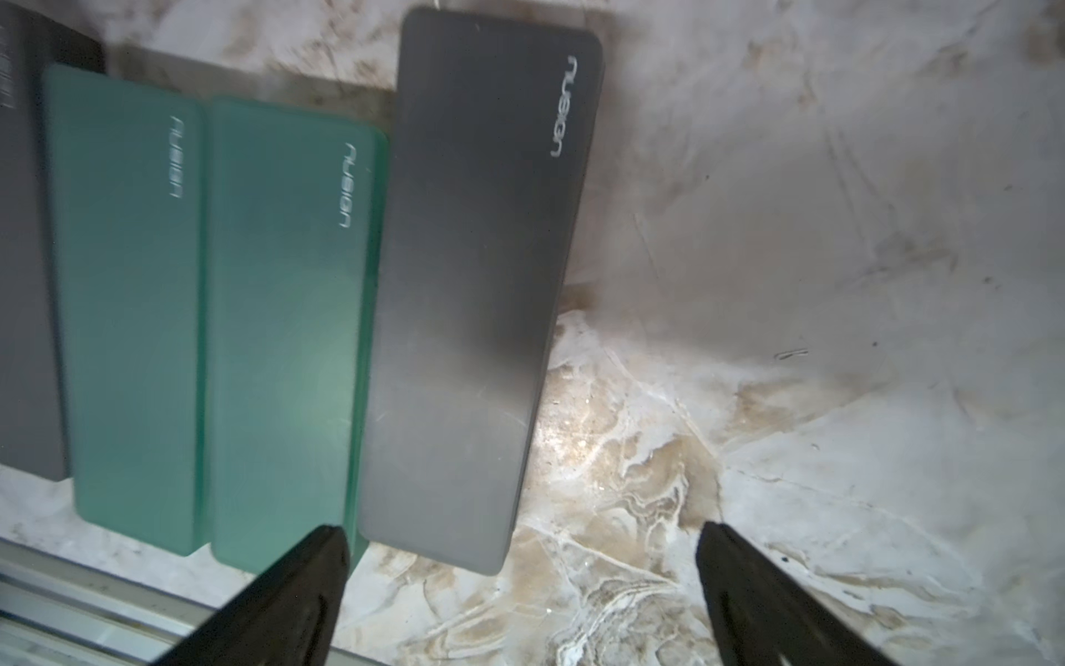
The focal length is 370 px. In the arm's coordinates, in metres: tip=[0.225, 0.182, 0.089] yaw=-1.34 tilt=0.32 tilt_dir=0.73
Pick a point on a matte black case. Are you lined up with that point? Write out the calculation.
Matte black case: at (482, 192)
Where the gripper would land: (554, 417)
Offset right in the image ≈ -0.024 m
Offset up in the image ≈ 0.088 m
Image right, in the arm's axes = (cos(yaw), sin(yaw)) = (cos(-1.34), sin(-1.34)) = (0.229, -0.973)
Image up, in the arm's axes = (-sin(yaw), cos(yaw)) = (0.973, 0.229)
Move = offset right × image right + offset up × image up = -0.024 × (0.229, -0.973) + 0.088 × (0.973, 0.229) = (0.080, 0.044) m
New position = tip + move = (0.225, 0.182) + (0.080, 0.044) = (0.305, 0.226) m
Length of the move = √(0.080² + 0.044²) = 0.091 m
Lined up (within 0.02 m)? 0.091 ≥ 0.02, so no
